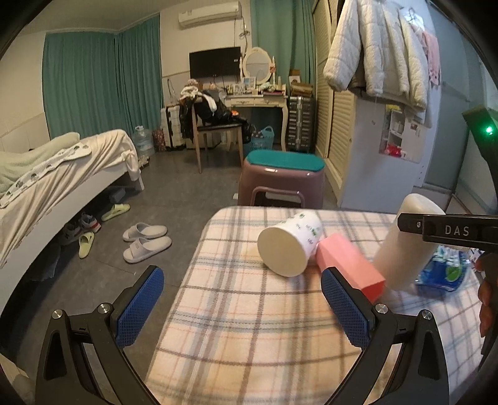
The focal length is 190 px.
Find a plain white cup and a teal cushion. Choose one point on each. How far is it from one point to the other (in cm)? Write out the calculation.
Plain white cup: at (286, 245), depth: about 22.0 cm
Teal cushion: at (279, 159), depth: about 72.6 cm
Offset across the image: about 26.8 cm
Depth offset = 72.6 - 22.0 = 50.6 cm
Total distance = sqrt(offset across the image^2 + depth offset^2) = sqrt(26.8^2 + 50.6^2) = 57.3 cm
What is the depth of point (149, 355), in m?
0.520
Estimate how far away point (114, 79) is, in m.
2.207
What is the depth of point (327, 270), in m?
0.099
